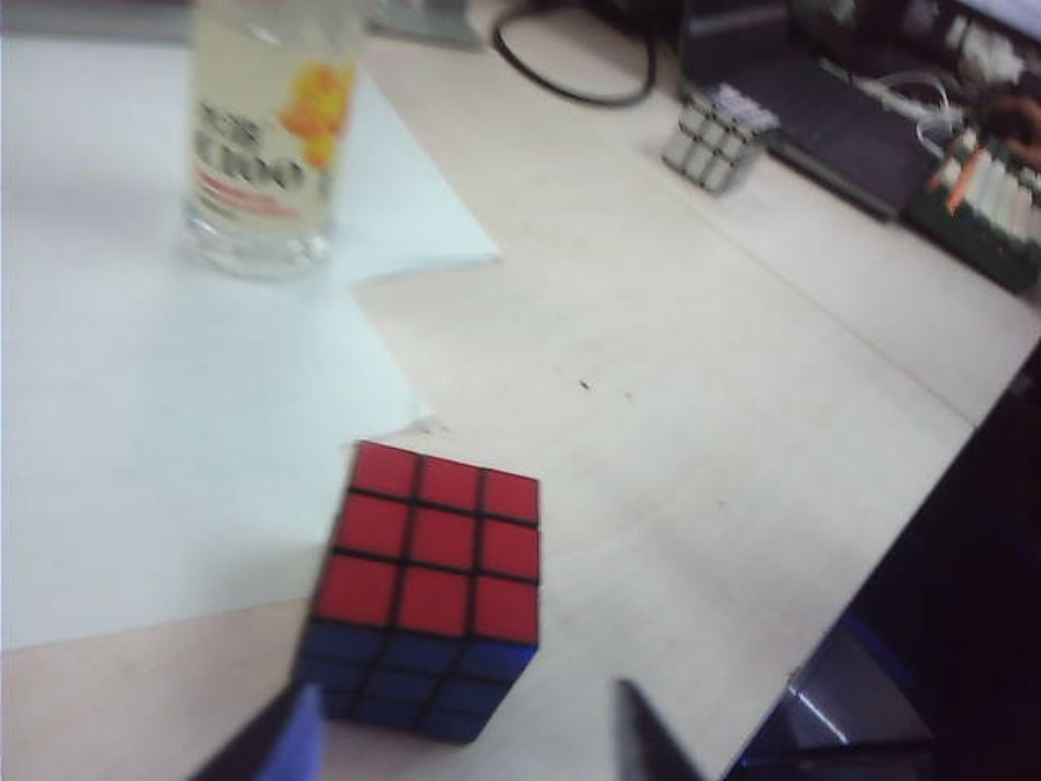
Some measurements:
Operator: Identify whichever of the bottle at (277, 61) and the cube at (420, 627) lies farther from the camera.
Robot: the bottle
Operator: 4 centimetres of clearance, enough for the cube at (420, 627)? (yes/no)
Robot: no
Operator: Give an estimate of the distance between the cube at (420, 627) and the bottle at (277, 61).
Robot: roughly 206 millimetres
